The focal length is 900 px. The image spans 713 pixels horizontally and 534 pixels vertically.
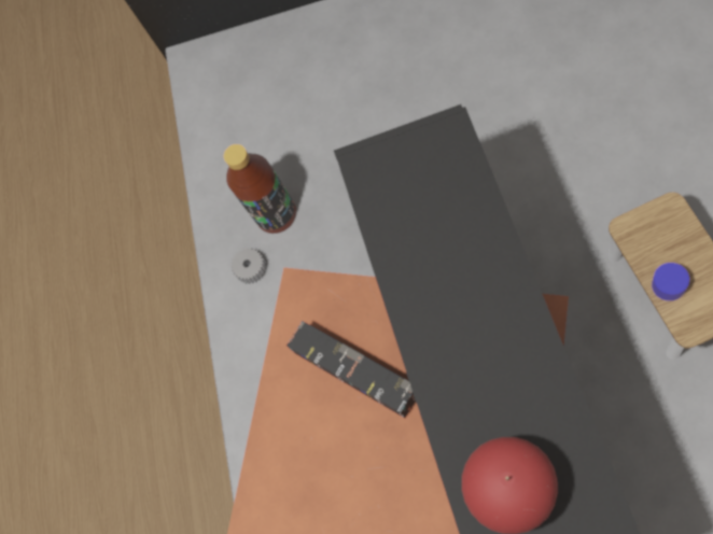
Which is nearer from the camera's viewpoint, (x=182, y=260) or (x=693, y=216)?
(x=693, y=216)

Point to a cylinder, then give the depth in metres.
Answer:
(670, 281), 1.058 metres

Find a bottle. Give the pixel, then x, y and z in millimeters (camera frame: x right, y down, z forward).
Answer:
(259, 190), at (-128, -101, 1184)

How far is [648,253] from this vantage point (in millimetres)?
1102

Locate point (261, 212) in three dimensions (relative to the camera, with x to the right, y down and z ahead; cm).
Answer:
(-13.1, -7.5, 123.8)

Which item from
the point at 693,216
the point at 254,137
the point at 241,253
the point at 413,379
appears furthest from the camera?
the point at 254,137

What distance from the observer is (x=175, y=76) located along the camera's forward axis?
1.441 m

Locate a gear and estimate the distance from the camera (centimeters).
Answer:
[249, 266], 127.4 centimeters

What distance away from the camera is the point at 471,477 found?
79.7cm

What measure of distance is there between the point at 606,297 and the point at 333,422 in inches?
15.48

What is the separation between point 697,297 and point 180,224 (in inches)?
52.56

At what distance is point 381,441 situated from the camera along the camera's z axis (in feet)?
3.849

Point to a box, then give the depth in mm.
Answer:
[352, 368], 1172 mm

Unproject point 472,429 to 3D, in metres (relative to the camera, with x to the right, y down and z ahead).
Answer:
(0.112, 0.156, 0.877)

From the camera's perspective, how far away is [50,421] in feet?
6.594

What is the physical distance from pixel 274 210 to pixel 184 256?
0.891 metres

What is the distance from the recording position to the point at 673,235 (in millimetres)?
1103

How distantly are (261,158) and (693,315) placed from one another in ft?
1.874

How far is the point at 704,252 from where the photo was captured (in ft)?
3.572

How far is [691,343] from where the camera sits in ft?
3.460

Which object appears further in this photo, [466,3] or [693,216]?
[466,3]
